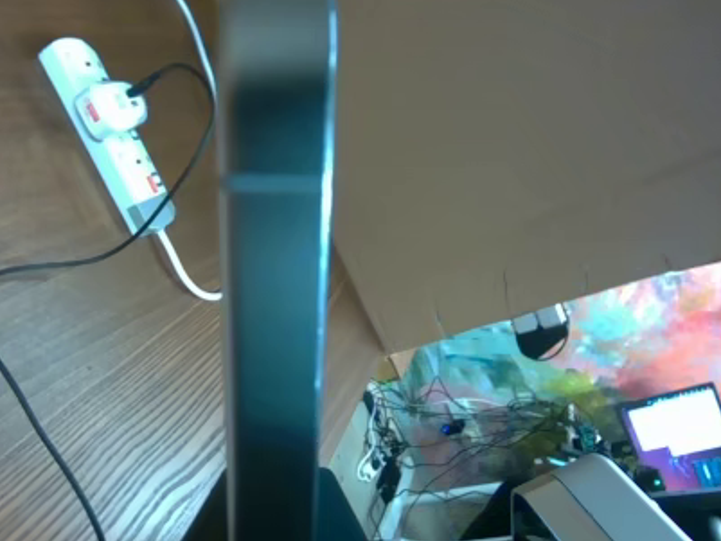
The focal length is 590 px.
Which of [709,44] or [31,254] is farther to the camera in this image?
[709,44]

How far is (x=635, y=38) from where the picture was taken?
2.539ft

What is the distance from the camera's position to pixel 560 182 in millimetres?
858

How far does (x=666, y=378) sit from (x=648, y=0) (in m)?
2.11

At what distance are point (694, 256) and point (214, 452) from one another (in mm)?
685

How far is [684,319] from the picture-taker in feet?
7.97

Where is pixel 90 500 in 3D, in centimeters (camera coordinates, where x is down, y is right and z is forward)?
(18.6, -21.7, 43.7)

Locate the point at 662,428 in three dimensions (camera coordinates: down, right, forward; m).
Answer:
(0.616, 1.154, 2.406)

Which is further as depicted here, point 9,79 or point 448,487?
point 448,487

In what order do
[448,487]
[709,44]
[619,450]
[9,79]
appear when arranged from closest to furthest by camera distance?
[9,79], [709,44], [619,450], [448,487]

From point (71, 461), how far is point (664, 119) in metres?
0.79

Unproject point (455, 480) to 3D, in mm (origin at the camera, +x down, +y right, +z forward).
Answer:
(924, 407, 2601)

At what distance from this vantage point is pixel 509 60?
0.81m

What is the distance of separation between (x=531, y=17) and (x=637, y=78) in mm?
153

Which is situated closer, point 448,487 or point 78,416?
point 78,416

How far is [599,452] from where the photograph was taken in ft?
7.64

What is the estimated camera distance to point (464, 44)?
81.7 cm

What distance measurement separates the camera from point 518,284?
930mm

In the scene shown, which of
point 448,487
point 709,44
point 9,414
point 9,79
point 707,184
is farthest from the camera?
point 448,487

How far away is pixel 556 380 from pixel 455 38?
79.37 inches

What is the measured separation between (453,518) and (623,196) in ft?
6.52

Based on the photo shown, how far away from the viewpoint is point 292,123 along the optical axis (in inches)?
1.96

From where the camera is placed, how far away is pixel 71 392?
452 mm
